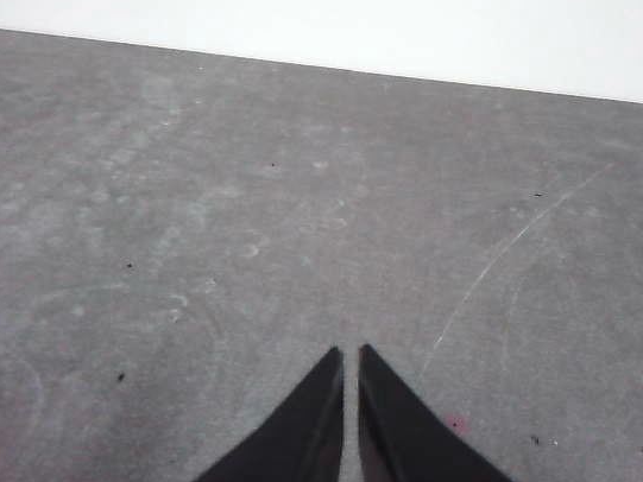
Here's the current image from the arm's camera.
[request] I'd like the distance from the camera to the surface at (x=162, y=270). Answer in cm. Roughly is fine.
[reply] 33
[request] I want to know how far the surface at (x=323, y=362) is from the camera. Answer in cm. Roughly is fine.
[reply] 11
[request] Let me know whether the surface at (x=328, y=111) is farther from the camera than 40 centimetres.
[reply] Yes
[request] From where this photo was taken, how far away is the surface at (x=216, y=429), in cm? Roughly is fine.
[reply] 24
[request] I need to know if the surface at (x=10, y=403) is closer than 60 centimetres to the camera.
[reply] Yes
